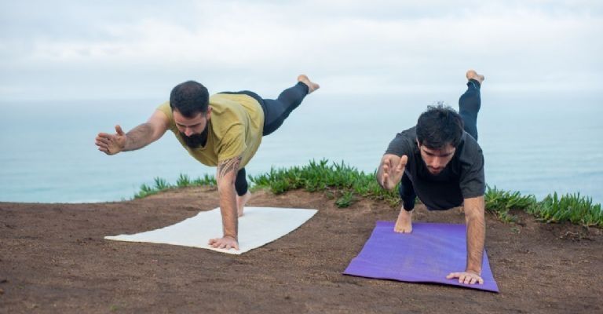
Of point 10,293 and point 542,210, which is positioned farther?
point 542,210

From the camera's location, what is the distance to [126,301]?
2842mm

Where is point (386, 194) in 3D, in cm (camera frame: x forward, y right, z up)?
(622, 80, -35)

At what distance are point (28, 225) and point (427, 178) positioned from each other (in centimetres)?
290

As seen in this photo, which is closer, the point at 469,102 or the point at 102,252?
the point at 102,252

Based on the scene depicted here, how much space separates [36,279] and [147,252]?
0.99m

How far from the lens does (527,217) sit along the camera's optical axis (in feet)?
18.8

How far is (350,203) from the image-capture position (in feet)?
20.4

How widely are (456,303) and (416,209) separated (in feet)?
9.03

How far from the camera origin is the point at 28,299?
2795mm

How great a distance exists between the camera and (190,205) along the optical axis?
6.48 m

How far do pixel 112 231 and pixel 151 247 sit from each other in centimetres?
78

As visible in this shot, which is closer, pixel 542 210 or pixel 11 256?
pixel 11 256

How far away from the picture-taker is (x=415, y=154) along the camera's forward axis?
3873mm

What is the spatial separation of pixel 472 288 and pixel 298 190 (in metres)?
3.31

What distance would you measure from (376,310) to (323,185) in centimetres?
364

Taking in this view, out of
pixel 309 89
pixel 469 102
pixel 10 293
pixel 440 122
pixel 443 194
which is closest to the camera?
pixel 10 293

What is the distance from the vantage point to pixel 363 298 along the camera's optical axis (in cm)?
318

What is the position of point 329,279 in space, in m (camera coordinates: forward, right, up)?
(3.69, 0.16, -0.68)

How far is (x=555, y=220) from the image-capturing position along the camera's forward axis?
557 cm

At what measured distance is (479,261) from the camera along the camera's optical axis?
3.69 m

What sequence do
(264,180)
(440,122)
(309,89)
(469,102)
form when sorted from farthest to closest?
(264,180) > (309,89) > (469,102) > (440,122)

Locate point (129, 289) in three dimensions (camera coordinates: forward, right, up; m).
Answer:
(3.03, -0.79, -0.61)
